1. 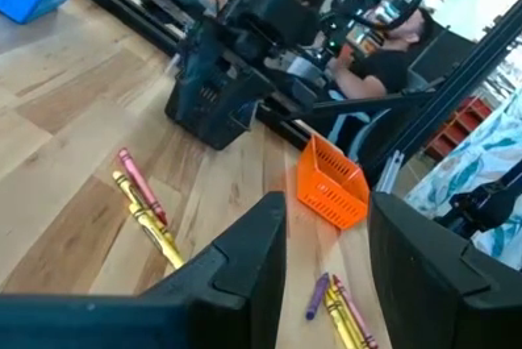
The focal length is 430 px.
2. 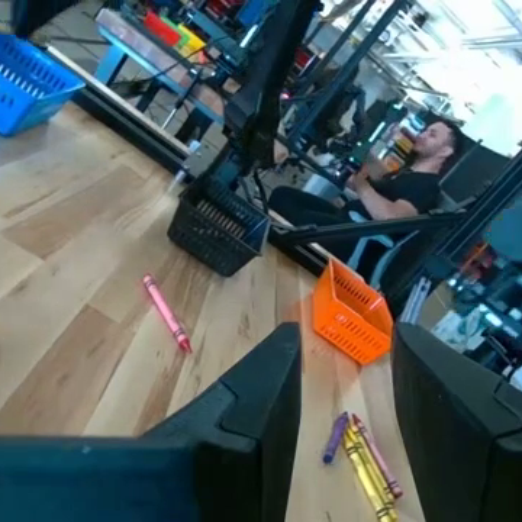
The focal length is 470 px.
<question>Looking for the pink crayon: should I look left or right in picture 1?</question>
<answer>left</answer>
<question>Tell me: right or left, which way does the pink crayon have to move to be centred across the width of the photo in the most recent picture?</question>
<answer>right</answer>
